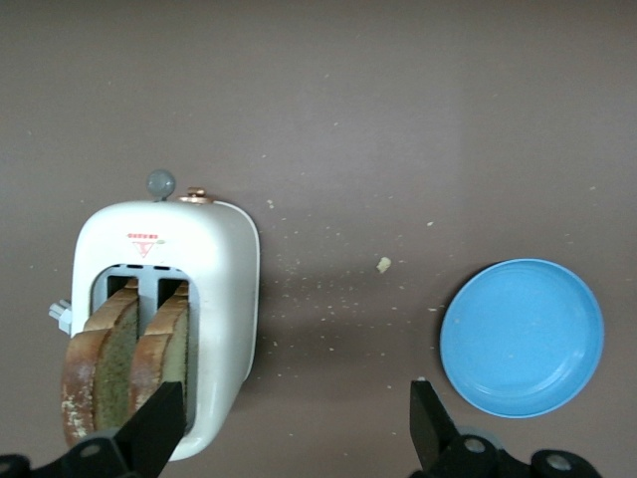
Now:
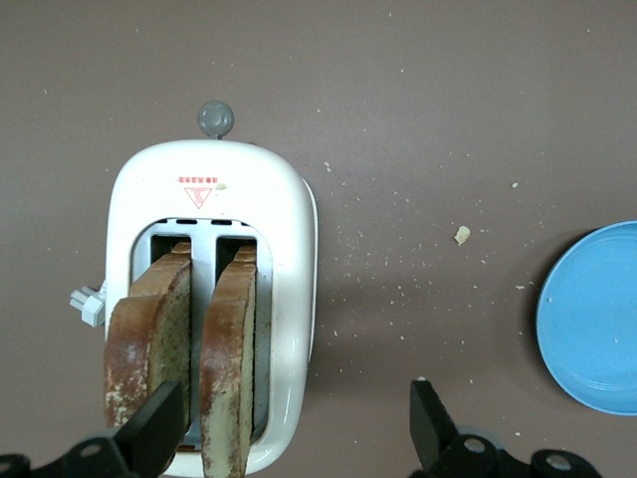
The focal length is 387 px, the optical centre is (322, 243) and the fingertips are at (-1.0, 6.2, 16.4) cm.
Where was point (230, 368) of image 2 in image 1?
[150, 386]
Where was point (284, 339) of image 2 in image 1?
[208, 357]
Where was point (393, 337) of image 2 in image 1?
[324, 348]
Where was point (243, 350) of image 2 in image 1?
[165, 371]
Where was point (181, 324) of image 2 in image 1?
[128, 345]
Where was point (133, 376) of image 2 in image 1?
[82, 390]
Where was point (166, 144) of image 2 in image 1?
[119, 206]
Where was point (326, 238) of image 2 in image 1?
[269, 264]
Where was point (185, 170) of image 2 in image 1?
[133, 228]
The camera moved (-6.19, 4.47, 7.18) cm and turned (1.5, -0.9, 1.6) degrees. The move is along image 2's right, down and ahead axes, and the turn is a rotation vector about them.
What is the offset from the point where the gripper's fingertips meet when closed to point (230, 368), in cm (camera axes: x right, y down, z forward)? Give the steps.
Match in image 1: (150, 386)
Lens distortion: small
Without the rotation = (150, 386) rotated by (-1.5, 0.9, -1.6) degrees = (160, 401)
Parallax in x = 160 - 230 = -70 px
Pixels from centre = 160 - 322 = -162 px
Depth = (focal length · move right - pixels from centre · move ahead) / parallax = (387 · (-6.19) - (-162) · 7.18) / (-70) = (-2395.53 - (-1163.16)) / (-70) = -1232.37 / (-70) = 17.6 cm
Right of the camera = (x - centre x) · depth / focal length = (230 - 322) · 17.6 / 387 = -4.2 cm
Down from the camera = (y - centre y) · depth / focal length = (368 - 243) · 17.6 / 387 = 5.7 cm
Offset = (right, down, depth) - fingertips = (-4.2, 5.7, 17.6) - (-1.0, 6.2, 16.4) = (-3.2, -0.5, 1.2) cm
Between the fingers? maybe
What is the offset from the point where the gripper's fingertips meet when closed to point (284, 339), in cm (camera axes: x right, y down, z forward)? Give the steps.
Match in image 1: (208, 357)
Lens distortion: small
Without the rotation = (208, 357) rotated by (-1.5, 0.9, -1.6) degrees = (217, 371)
Parallax in x = 217 - 284 = -67 px
Pixels from centre = 217 - 322 = -105 px
Depth = (focal length · move right - pixels from centre · move ahead) / parallax = (387 · (-6.19) - (-105) · 7.18) / (-67) = (-2395.53 - (-753.9)) / (-67) = -1641.63 / (-67) = 24.5 cm
Right of the camera = (x - centre x) · depth / focal length = (284 - 322) · 24.5 / 387 = -2.4 cm
Down from the camera = (y - centre y) · depth / focal length = (339 - 243) · 24.5 / 387 = 6.1 cm
Offset = (right, down, depth) - fingertips = (-2.4, 6.1, 24.5) - (-1.0, 6.2, 16.4) = (-1.4, -0.1, 8.1) cm
Between the fingers? no
